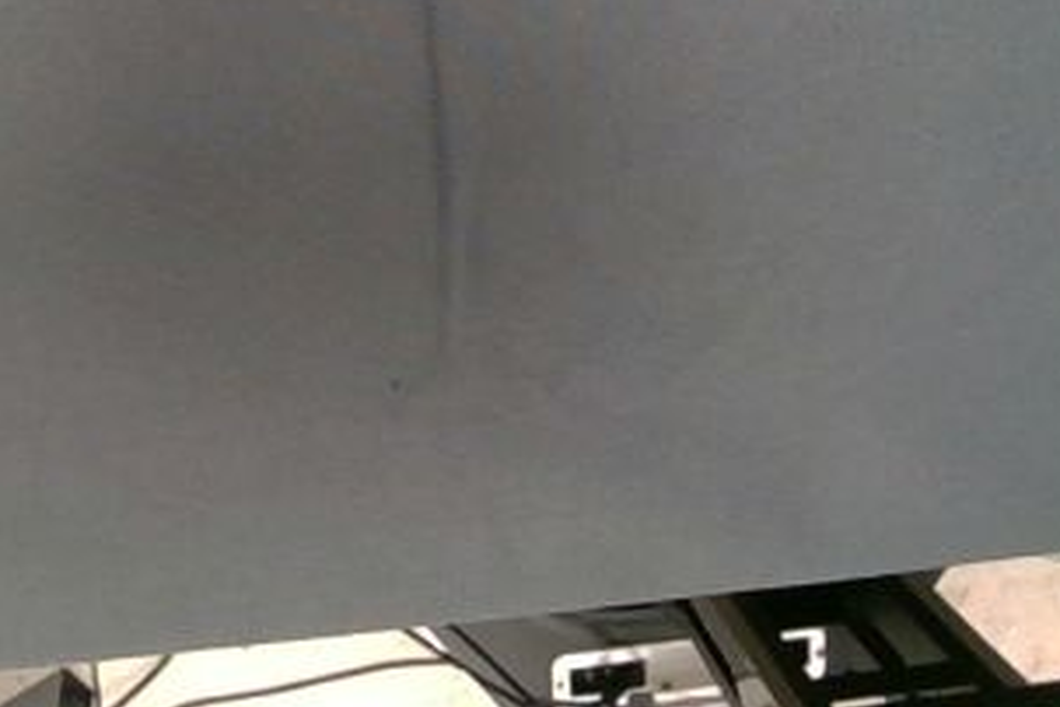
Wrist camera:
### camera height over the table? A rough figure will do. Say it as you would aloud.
Twenty-three centimetres.

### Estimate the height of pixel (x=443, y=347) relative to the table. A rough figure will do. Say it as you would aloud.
Zero centimetres.

